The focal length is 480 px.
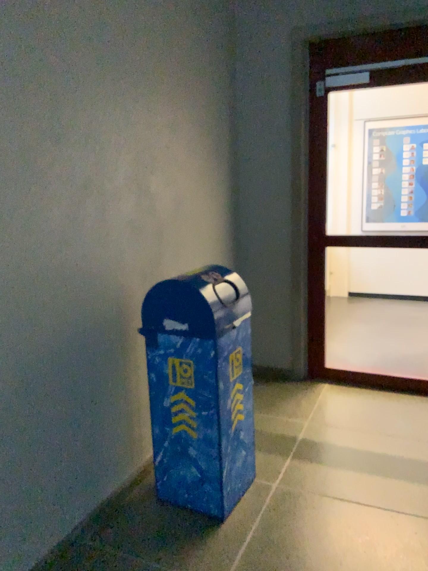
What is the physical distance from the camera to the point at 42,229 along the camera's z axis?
180 cm

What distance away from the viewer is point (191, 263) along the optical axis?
297 cm

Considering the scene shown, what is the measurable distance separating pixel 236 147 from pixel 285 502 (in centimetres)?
236

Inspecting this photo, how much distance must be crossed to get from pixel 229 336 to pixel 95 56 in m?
1.31

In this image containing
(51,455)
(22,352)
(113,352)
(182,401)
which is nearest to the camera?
(22,352)

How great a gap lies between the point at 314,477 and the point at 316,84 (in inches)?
96.2

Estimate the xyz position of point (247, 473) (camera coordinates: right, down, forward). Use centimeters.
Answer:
(17, 95, 236)

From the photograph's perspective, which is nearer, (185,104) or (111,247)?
(111,247)

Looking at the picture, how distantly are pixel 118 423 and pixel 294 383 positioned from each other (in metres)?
1.65

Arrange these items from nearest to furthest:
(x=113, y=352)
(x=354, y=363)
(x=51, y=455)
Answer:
(x=51, y=455), (x=113, y=352), (x=354, y=363)

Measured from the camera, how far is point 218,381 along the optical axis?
6.63ft

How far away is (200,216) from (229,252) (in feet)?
1.79

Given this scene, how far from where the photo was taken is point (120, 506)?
2.25 meters

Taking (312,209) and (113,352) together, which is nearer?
(113,352)

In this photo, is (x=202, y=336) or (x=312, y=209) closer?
(x=202, y=336)

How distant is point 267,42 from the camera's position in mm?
3283

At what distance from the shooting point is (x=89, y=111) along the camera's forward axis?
2006 mm

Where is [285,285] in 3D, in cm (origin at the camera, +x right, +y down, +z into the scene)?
(54, 5, 356)

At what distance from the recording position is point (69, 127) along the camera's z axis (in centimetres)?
191

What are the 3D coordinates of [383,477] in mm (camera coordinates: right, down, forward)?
(852, 990, 2400)

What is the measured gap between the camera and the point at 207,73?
3.04 meters

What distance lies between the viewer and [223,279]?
7.04 feet

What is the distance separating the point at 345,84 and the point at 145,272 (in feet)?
6.15
